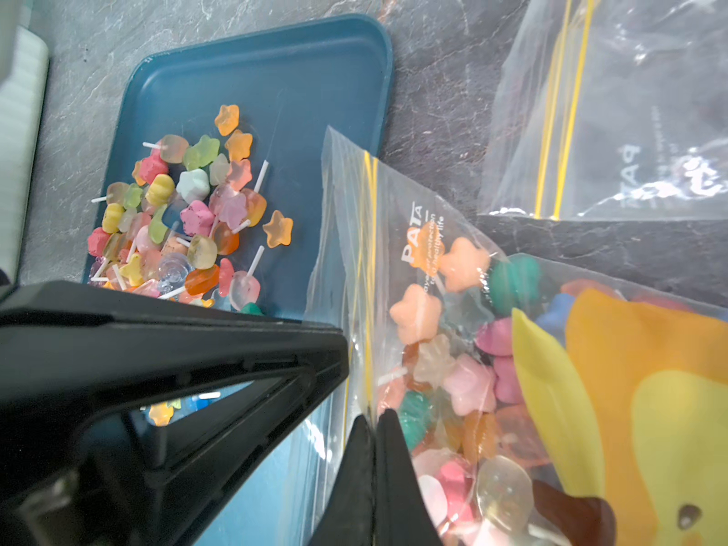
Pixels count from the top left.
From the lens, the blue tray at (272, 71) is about 21.5cm away.
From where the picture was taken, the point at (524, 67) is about 14.5cm away.
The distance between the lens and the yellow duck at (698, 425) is 9.3cm.
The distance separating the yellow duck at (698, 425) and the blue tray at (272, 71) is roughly 27.3cm.
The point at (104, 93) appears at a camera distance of 33.4cm.
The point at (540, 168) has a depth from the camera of 13.8cm.
